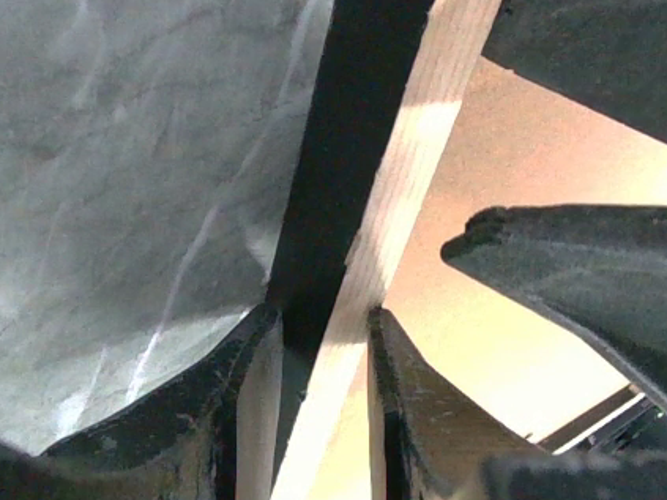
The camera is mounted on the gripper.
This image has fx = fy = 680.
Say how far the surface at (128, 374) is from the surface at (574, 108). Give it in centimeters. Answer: 11.9 cm.
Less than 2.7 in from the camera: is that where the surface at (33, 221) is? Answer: Nope.
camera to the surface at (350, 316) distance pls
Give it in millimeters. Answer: 141 mm.
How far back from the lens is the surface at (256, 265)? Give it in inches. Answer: 5.7 in.
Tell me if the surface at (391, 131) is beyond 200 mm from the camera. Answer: Nope.
